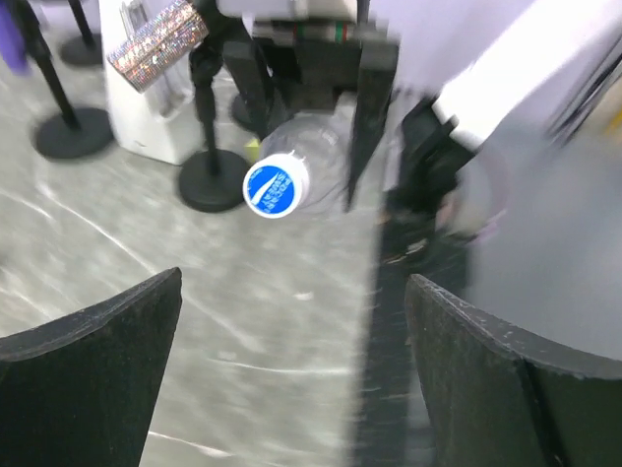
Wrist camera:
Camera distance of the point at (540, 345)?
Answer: 8.2 centimeters.
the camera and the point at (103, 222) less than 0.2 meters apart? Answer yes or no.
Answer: No
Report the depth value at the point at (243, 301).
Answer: 42.7 centimeters from the camera.
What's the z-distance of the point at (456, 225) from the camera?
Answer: Somewhere near 51.6 centimeters.
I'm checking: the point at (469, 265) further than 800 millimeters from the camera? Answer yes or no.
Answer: No
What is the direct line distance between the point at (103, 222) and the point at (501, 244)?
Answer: 50.9 centimeters
